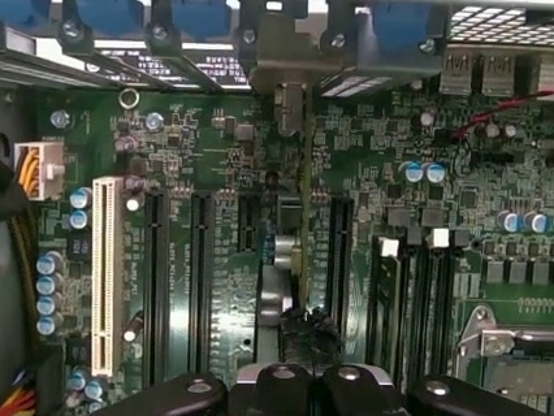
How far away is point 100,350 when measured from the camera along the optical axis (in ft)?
0.740

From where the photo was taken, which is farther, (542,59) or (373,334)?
(373,334)

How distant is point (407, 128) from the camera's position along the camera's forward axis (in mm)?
226

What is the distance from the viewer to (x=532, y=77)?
0.661ft

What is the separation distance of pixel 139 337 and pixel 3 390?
60mm

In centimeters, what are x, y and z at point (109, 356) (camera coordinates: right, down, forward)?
(-7.2, 6.4, 22.6)

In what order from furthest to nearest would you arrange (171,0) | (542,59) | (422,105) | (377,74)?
(422,105) → (542,59) → (377,74) → (171,0)

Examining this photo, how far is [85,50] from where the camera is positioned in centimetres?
11.6

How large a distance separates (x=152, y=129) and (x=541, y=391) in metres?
0.215

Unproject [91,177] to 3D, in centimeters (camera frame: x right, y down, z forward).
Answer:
(-8.2, -1.4, 22.7)

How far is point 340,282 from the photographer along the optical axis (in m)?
0.232

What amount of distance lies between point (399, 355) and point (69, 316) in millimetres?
151

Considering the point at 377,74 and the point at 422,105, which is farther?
the point at 422,105

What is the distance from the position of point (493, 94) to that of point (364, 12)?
122 mm

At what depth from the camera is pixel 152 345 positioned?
0.776ft

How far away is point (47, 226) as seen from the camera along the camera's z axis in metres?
0.229

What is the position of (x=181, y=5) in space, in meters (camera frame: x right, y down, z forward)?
(-0.019, -0.041, 0.101)

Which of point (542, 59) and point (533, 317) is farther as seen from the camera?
point (533, 317)

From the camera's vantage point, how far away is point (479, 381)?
0.792 feet

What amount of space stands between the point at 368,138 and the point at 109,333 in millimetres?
141

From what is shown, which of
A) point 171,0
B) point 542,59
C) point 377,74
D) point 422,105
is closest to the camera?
point 171,0

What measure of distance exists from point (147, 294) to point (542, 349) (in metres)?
0.183

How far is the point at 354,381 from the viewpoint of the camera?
0.353 feet
